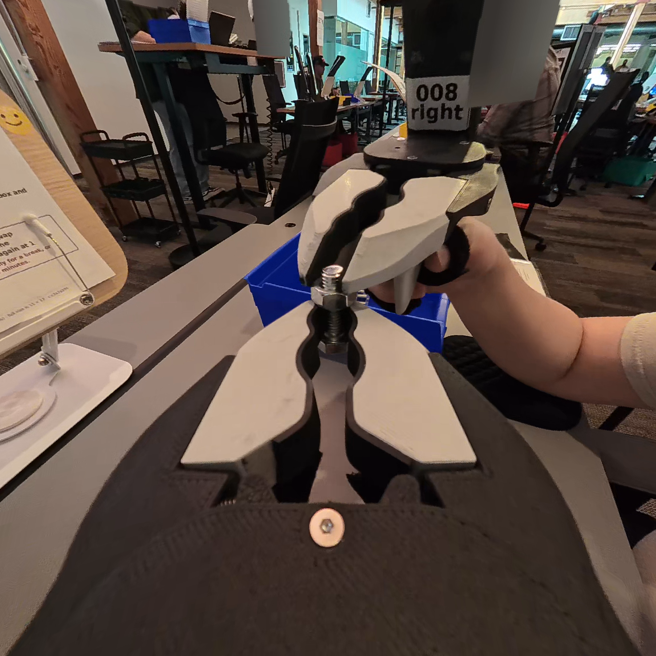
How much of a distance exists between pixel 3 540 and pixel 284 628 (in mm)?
403

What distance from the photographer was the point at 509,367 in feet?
1.16

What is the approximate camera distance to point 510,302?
0.952 feet

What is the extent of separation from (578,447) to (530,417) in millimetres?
56

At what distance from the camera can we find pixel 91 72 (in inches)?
149.14

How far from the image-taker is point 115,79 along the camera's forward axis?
13.310ft

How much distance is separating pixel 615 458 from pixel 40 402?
0.80m

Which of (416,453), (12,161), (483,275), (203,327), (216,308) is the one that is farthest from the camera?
(216,308)

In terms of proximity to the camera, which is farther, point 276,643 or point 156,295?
point 156,295

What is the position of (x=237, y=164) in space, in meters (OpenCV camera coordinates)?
(-0.775, -1.432, 2.541)

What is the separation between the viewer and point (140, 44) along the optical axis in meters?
1.76

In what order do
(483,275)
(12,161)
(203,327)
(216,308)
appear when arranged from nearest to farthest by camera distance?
(483,275) → (12,161) → (203,327) → (216,308)

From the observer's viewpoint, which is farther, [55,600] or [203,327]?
[203,327]

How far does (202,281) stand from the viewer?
2.032 feet

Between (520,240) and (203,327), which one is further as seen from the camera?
(520,240)

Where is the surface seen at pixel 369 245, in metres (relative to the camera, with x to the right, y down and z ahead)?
(0.016, -0.032, 0.111)

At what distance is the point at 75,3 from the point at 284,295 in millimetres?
5688

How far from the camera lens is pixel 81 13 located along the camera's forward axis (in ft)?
11.69

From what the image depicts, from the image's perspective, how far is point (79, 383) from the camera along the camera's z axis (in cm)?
41.1

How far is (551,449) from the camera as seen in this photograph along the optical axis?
1.099 feet

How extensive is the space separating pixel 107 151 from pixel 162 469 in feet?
8.67

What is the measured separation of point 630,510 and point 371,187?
0.62 m

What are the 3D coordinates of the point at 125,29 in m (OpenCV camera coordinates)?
(-0.929, -1.381, 1.356)
